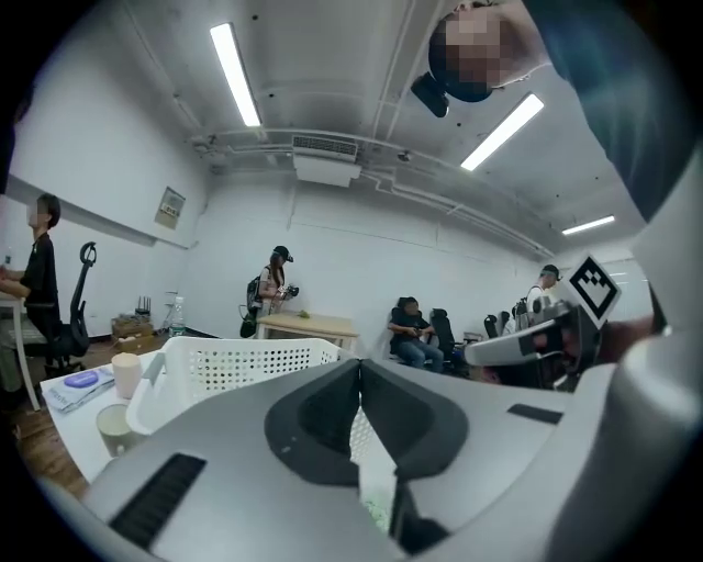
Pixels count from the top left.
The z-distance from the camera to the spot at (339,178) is 234 cm.
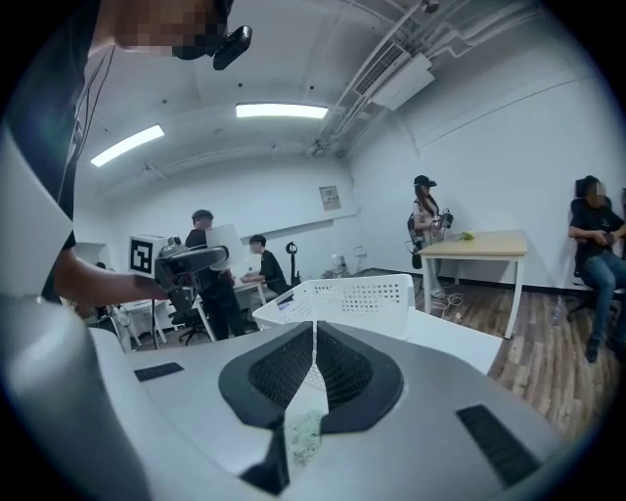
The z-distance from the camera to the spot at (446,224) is 135 cm.
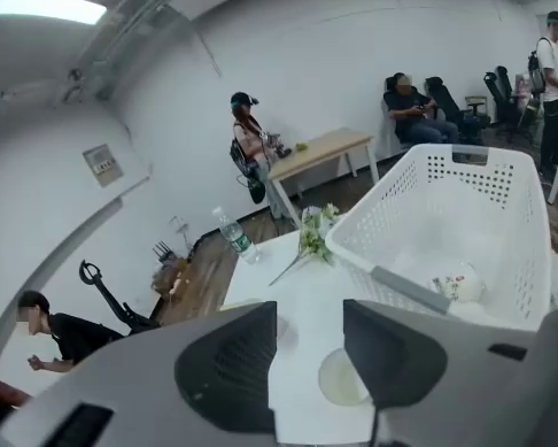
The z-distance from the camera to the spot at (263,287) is 52 cm.
